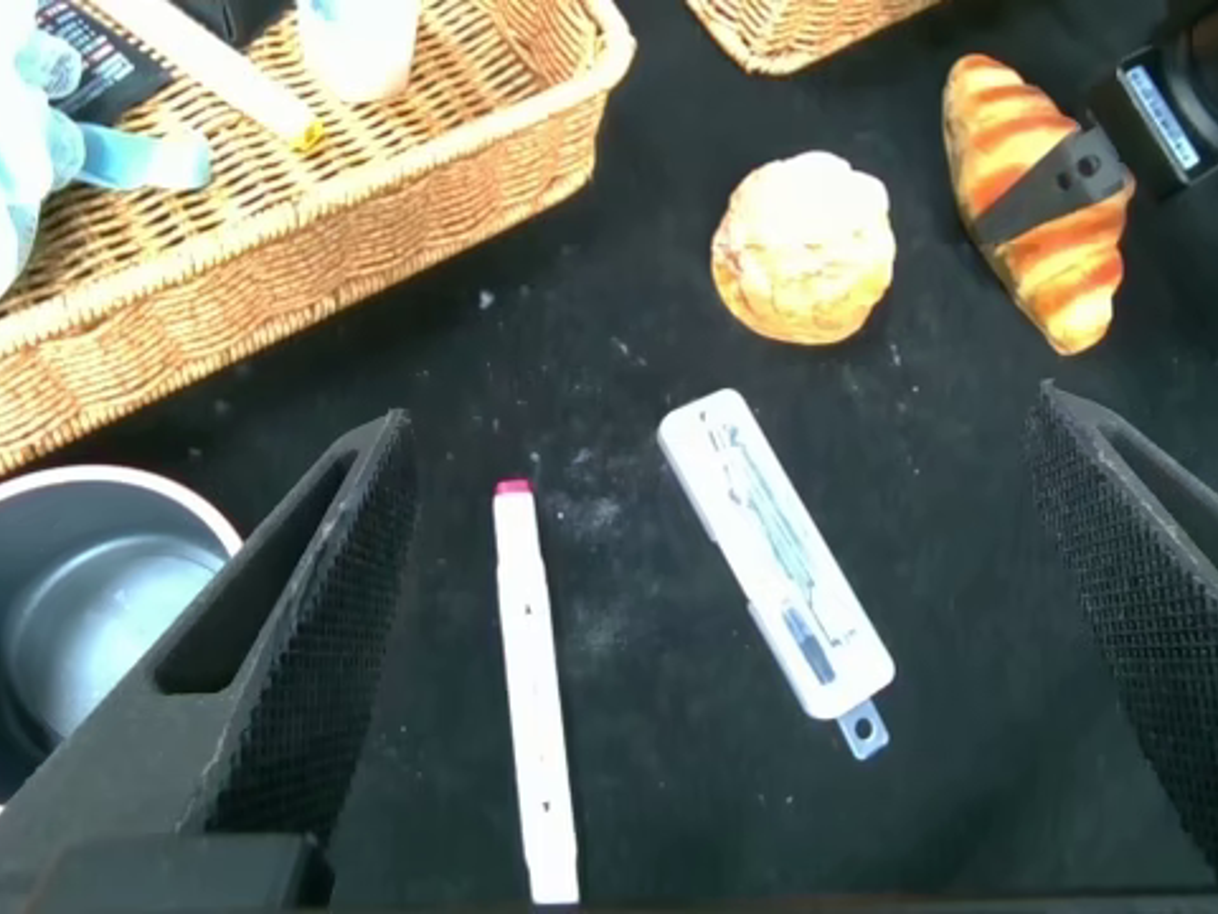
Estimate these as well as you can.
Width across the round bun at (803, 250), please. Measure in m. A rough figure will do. Around 0.07 meters, I'd say.
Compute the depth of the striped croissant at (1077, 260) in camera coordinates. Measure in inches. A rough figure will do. Looks like 14 inches.
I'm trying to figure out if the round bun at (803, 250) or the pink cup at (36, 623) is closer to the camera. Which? That's the pink cup.
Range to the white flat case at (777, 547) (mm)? It's roughly 305 millimeters from the lens.
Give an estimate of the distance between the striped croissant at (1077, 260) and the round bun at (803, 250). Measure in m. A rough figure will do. Just about 0.15 meters.
